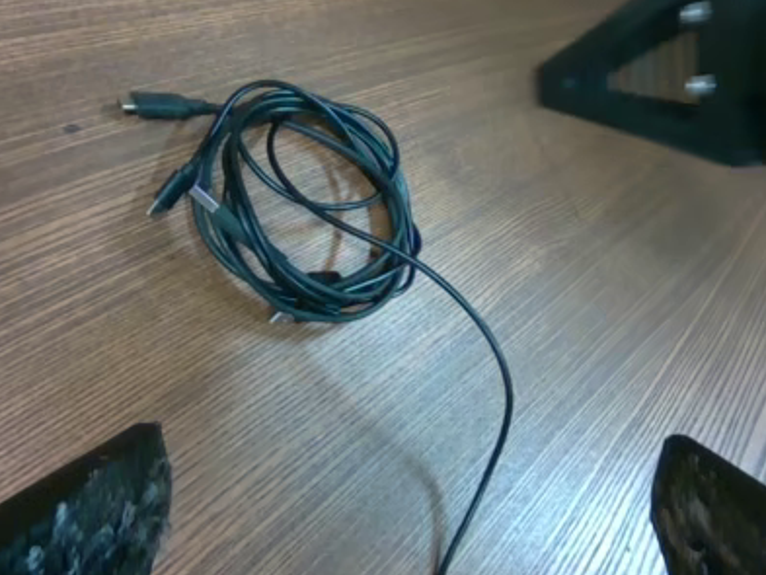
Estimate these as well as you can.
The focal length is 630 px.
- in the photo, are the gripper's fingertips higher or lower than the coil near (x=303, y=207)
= lower
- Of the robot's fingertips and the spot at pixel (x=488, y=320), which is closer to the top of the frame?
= the spot at pixel (x=488, y=320)
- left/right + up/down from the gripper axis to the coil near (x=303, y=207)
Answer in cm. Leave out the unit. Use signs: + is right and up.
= -5.9, -5.5
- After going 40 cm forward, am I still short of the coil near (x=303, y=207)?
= no
